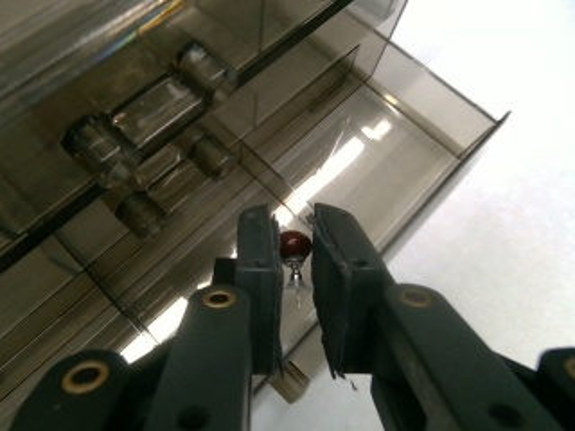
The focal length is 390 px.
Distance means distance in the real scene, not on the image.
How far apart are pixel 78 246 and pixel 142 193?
22 millimetres

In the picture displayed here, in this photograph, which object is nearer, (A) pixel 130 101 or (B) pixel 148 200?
(A) pixel 130 101

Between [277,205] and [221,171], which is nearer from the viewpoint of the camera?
[221,171]

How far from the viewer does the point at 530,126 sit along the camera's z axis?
197mm

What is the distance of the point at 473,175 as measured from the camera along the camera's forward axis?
18.2 centimetres

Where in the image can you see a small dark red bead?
(293, 243)

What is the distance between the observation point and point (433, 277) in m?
0.161

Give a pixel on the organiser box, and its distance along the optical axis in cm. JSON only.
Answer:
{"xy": [51, 79], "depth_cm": 5.6}

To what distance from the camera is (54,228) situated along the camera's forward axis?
0.269 ft

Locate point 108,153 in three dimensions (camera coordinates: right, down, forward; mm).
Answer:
(-31, -11, 64)

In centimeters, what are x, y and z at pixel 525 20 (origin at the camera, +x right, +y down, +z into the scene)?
(12.9, -10.7, 22.4)

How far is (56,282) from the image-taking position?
0.329 feet

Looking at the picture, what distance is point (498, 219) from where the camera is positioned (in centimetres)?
17.6

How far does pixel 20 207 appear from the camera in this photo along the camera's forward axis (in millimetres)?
69

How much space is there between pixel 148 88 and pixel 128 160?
16 mm

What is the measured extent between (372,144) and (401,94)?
28 mm

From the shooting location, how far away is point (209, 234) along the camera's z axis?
0.496 ft

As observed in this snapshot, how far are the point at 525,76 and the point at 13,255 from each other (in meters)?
0.236

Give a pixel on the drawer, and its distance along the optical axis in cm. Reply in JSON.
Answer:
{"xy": [410, 135], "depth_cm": 18.2}

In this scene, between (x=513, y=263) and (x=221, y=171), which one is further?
(x=513, y=263)
